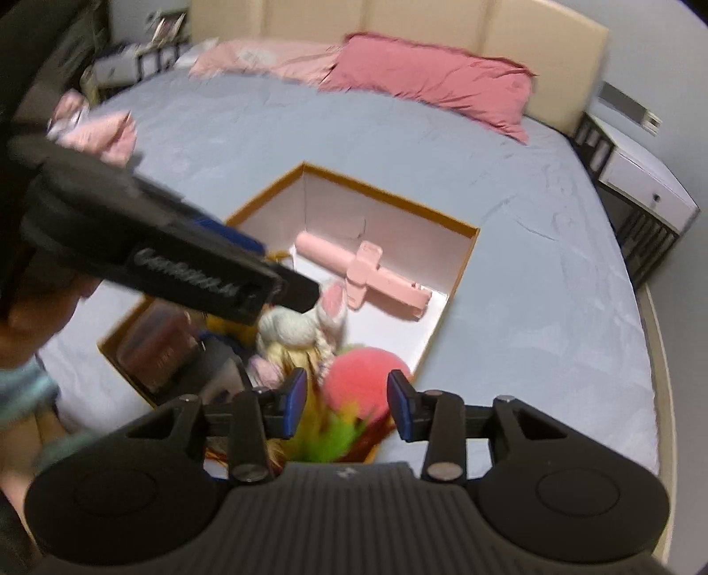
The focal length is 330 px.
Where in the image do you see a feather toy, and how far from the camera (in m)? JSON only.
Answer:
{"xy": [341, 436], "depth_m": 0.203}

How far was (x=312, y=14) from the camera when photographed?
979 millimetres

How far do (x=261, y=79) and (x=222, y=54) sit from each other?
0.338 meters

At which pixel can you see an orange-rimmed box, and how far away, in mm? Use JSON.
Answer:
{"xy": [469, 248], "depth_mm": 302}

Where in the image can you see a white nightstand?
(637, 190)

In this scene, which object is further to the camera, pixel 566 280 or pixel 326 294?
pixel 566 280

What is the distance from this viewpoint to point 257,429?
0.236 ft

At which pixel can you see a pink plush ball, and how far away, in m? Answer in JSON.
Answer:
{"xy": [365, 369], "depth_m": 0.260}

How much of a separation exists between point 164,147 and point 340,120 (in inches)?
16.78

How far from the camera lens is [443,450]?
0.064 meters

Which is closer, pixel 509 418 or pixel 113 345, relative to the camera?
pixel 509 418

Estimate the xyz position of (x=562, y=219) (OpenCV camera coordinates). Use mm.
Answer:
(450, -166, 582)

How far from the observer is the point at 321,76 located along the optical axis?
92.8 cm

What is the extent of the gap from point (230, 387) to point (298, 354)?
0.223 feet

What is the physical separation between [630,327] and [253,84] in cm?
121.2

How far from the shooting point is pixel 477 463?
27.5 centimetres

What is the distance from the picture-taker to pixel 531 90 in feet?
3.064

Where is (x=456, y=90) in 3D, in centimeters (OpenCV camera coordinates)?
(33.9, -65.9, 86.1)

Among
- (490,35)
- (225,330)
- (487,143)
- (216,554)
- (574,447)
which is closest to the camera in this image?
(216,554)

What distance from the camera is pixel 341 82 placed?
89.9 centimetres

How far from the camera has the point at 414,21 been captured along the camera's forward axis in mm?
901

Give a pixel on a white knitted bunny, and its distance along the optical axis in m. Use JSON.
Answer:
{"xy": [305, 325], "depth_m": 0.266}
